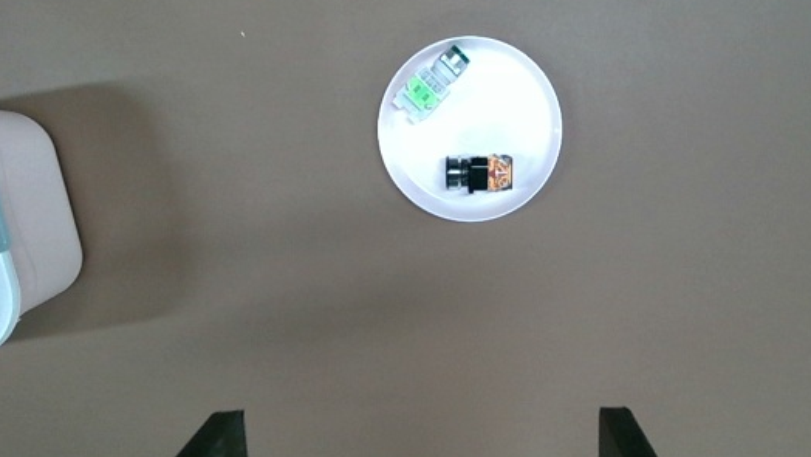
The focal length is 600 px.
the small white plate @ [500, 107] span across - 184 mm.
